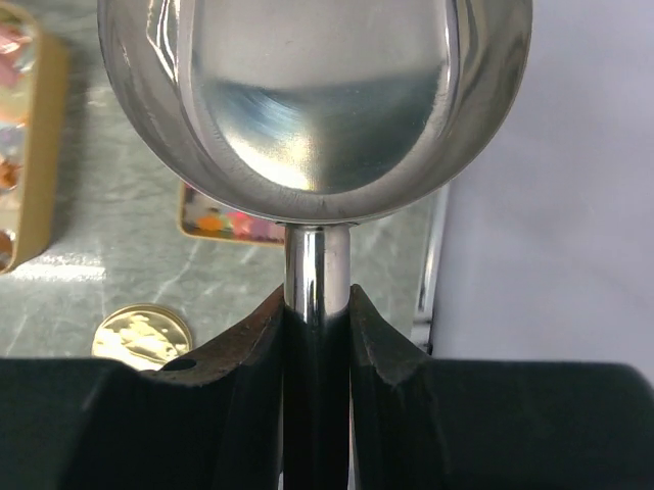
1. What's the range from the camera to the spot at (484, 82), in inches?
4.7in, roughly.
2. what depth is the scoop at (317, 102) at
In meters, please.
About 0.119m from the camera.
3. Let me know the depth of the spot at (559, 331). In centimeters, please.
Depth: 32.4cm.
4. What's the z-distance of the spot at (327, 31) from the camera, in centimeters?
Somewhere near 11.8cm.
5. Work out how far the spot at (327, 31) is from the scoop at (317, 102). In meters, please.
~0.021m
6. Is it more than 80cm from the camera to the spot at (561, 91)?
No.
